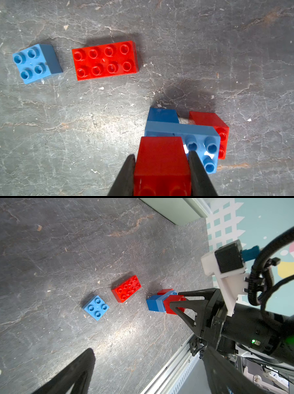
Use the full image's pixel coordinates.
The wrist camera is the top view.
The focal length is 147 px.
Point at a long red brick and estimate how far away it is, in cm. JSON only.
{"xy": [106, 60], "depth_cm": 15.4}
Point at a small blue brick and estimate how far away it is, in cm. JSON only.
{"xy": [33, 62], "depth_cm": 15.5}
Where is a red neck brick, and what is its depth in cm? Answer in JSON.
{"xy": [160, 173], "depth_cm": 7.2}
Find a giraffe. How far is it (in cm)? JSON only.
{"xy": [180, 131], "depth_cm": 12.7}
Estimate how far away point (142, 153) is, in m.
0.085
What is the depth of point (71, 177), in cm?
19.3
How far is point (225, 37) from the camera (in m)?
0.167
